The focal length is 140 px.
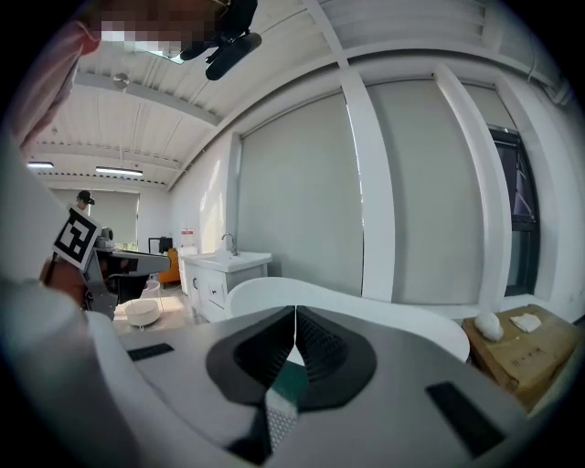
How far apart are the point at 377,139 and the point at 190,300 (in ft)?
8.291

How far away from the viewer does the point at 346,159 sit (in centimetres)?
109.0

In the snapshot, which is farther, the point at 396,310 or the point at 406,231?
the point at 406,231

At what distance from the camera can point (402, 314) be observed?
2.290 ft

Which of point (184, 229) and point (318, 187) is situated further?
point (184, 229)

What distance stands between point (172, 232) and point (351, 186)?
495.6cm

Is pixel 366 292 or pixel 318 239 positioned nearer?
pixel 366 292

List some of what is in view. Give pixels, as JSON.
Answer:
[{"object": "mat", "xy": [279, 420]}]

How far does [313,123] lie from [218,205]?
164.3 cm

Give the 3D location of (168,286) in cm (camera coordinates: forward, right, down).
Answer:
(225.6, -266.5, 104.7)

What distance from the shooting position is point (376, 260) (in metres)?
0.869

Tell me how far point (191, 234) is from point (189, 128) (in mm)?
1931

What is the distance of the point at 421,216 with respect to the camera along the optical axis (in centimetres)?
80.9

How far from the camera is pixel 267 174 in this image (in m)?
1.563

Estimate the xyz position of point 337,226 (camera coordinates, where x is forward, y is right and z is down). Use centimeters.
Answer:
(115.3, 37.4, -9.5)

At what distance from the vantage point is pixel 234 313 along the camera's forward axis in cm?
60.3

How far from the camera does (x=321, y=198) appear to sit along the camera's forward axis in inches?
48.25

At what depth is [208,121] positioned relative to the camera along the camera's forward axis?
61.27 inches
